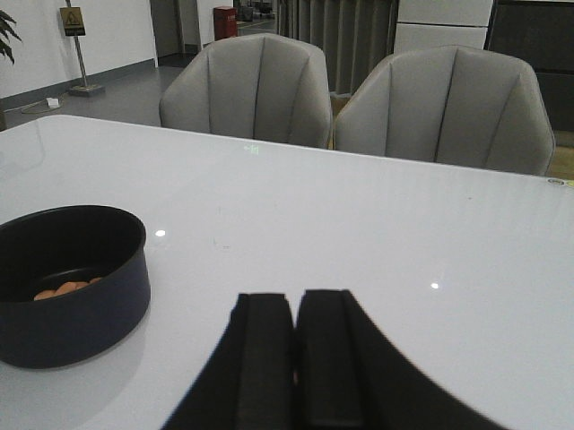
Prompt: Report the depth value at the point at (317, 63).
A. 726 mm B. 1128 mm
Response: B

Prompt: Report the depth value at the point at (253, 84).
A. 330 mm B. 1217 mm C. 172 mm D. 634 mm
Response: B

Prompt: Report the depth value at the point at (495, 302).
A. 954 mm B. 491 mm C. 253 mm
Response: B

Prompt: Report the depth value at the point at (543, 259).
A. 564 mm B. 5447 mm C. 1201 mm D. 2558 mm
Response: A

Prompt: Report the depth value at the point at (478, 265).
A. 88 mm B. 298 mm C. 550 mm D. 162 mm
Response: C

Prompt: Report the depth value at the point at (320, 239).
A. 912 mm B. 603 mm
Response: B

